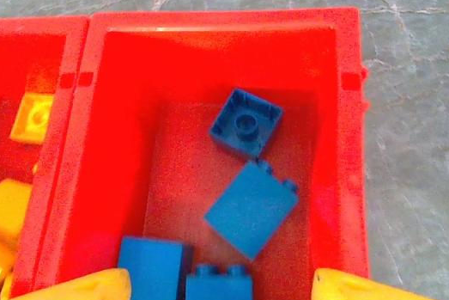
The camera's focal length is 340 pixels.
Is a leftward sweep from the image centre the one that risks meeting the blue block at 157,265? Yes
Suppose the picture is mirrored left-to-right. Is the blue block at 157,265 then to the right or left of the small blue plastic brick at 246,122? Right
